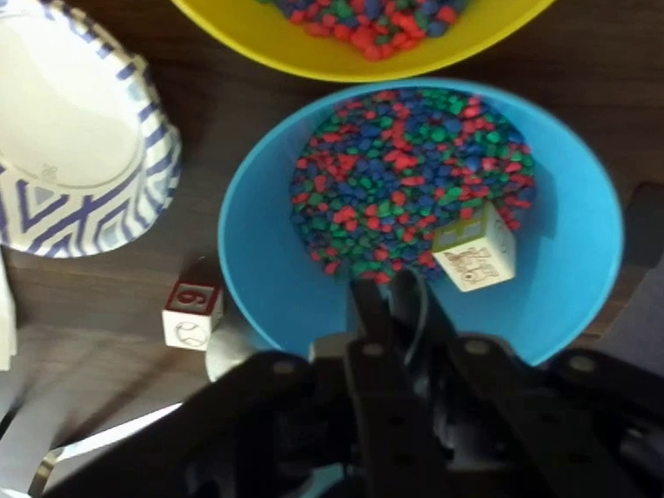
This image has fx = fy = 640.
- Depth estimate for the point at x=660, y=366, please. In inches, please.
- 54.1 in
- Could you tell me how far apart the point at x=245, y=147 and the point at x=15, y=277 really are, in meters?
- 0.209 m
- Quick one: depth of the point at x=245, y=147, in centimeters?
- 34.8 cm
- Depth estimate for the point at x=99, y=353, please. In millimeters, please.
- 473 mm
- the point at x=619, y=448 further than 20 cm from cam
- No
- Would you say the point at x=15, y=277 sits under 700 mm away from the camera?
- Yes
